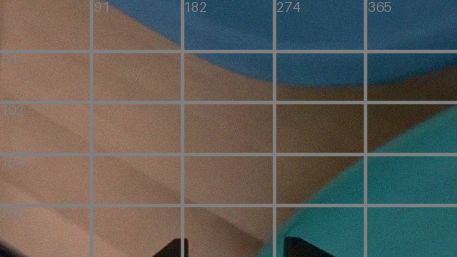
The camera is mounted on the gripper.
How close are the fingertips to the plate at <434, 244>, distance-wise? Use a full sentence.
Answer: From the end effector fingertips to the plate at <434, 244> it is 6.3 centimetres.
